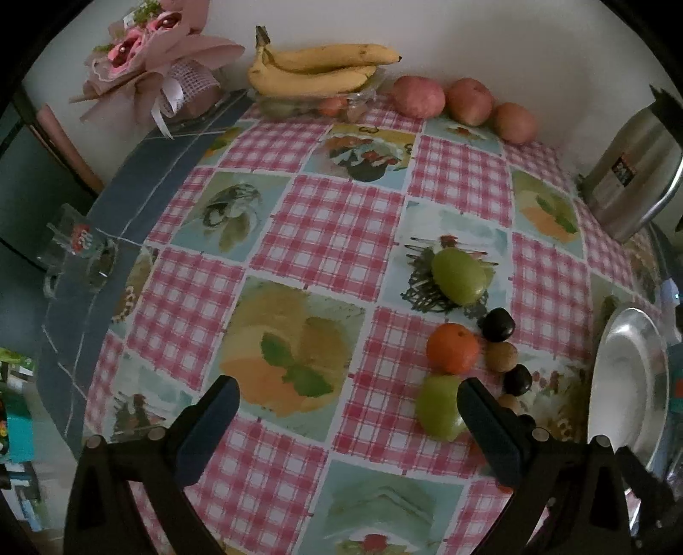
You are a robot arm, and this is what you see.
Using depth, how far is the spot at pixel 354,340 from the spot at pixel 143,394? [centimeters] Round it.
22 cm.
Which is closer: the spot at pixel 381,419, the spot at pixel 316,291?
The spot at pixel 381,419.
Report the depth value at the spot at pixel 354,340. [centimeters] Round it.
21 cm.
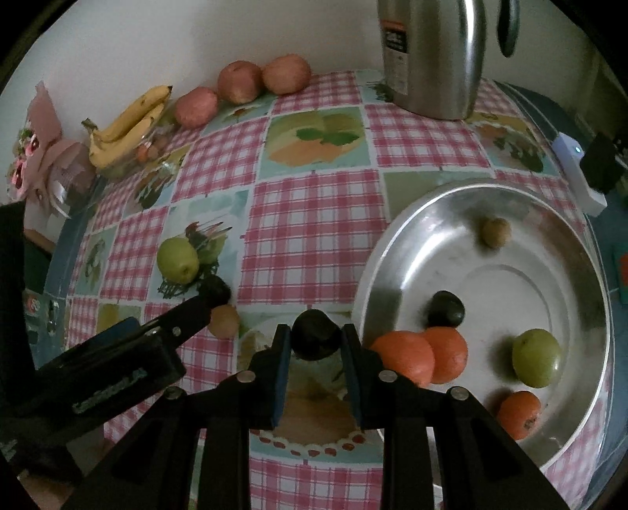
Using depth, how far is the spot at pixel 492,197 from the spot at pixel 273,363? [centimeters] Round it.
19 cm.
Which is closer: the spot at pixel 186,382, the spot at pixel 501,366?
The spot at pixel 501,366.
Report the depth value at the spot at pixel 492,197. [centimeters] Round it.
14 cm.
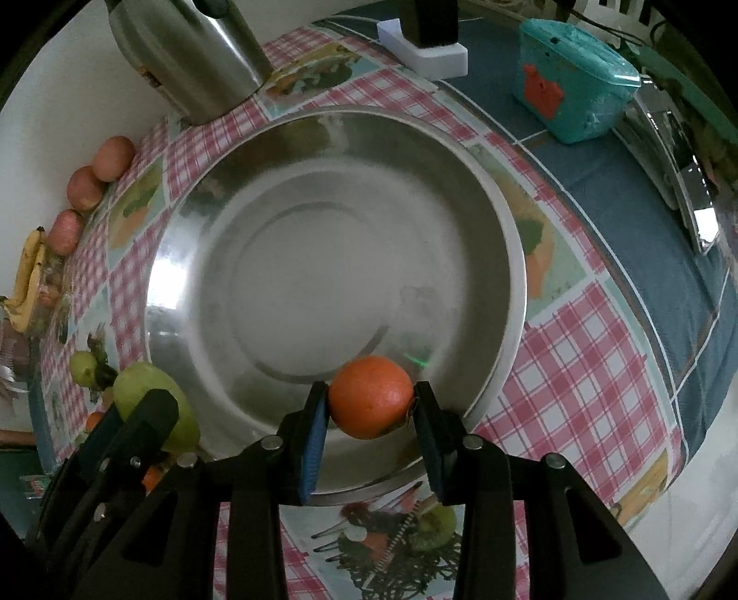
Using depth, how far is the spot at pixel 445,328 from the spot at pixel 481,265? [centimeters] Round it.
4 cm.
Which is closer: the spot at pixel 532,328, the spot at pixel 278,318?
The spot at pixel 532,328.
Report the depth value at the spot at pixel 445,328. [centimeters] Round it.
14 cm.
